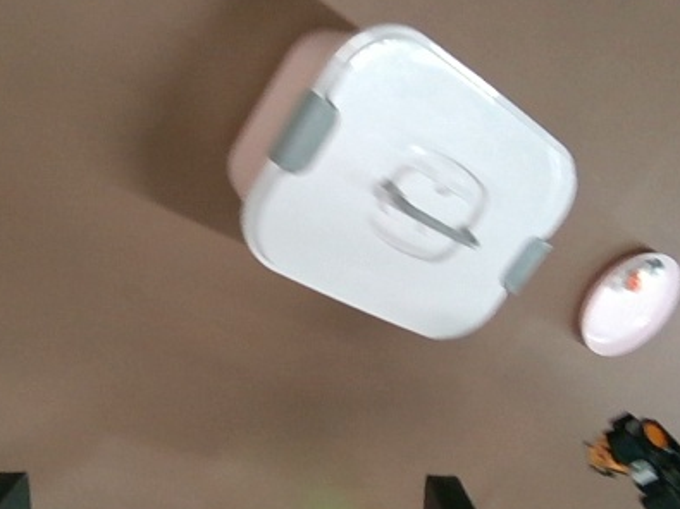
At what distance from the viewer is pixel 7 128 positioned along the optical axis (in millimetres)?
586

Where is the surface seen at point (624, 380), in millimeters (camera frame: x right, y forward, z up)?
(490, 1212, -220)

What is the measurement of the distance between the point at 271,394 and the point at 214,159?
34.3 cm

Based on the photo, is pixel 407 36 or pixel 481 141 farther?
pixel 481 141

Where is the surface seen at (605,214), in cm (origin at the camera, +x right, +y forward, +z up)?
(37.3, 99.0, 5.7)

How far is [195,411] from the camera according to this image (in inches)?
32.76

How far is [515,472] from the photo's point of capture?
1204 mm

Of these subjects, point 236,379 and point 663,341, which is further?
point 663,341

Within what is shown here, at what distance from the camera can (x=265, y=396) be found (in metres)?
0.87

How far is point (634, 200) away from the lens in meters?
1.00

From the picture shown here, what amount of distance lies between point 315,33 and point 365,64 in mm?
136

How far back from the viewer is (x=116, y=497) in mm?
841

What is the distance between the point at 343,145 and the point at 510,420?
2.359 feet

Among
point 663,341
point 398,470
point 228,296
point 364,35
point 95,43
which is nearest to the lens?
point 364,35

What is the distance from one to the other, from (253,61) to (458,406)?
0.64 meters

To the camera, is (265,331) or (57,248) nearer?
(57,248)

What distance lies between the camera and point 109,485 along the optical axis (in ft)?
2.71

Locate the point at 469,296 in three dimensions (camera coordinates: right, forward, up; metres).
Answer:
(0.134, 0.721, -0.045)

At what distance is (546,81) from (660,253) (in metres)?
0.40

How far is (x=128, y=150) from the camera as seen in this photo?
2.118 ft

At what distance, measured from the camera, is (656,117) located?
3.105 ft

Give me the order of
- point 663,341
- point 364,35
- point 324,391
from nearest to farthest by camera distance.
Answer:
point 364,35 → point 324,391 → point 663,341

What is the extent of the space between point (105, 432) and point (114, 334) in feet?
0.47
